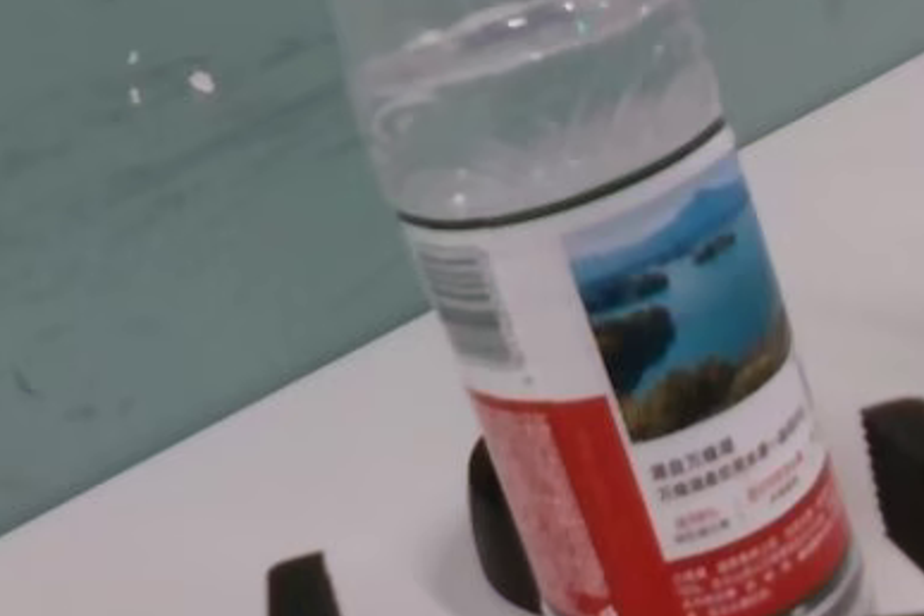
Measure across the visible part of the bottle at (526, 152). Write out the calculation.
Actual size ≈ 6.0 cm
Opposite edges: (385, 195), (716, 95)
Size in pixels = √((716 − 385)² + (195 − 95)²) = 346 px
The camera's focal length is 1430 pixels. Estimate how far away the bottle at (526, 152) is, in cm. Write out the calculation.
Distance = focal length × actual size / size in pixels = 1430 × 6.0 / 346 = 24.8 cm
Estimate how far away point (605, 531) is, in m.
0.26
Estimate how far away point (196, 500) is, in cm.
49.5
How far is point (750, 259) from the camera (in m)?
0.25
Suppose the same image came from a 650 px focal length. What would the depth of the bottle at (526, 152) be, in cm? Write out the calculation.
Distance = focal length × actual size / size in pixels = 650 × 6.0 / 346 = 11.3 cm
